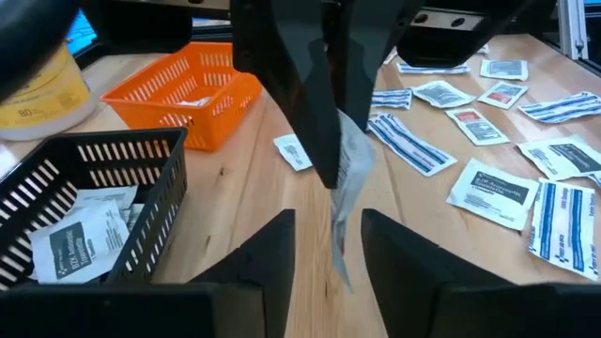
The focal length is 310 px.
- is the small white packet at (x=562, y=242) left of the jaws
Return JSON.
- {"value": false}
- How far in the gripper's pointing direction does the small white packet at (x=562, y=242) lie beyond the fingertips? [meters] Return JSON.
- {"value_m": 0.072}
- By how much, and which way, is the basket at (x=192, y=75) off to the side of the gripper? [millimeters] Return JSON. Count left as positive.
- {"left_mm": 153}
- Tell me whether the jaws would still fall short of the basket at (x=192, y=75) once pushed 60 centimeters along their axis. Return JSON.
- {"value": false}
